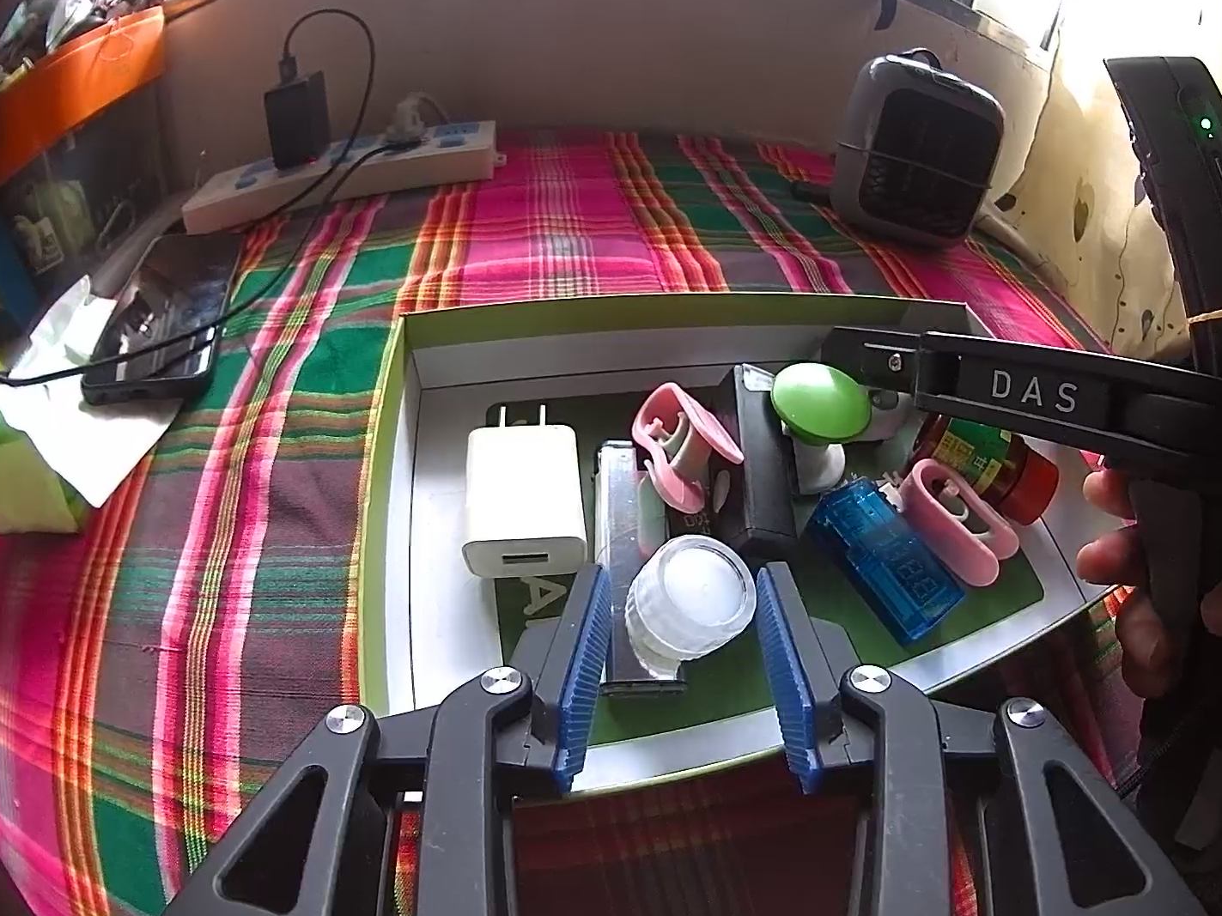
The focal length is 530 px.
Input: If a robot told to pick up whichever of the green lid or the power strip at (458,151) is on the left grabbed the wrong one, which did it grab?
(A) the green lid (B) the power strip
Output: A
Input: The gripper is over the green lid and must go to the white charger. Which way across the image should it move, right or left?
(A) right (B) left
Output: B
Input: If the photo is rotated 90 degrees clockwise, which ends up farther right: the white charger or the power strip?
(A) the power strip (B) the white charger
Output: A
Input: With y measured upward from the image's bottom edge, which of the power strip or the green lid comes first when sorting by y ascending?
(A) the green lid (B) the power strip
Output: A
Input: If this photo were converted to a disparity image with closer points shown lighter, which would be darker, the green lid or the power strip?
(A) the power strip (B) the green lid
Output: A
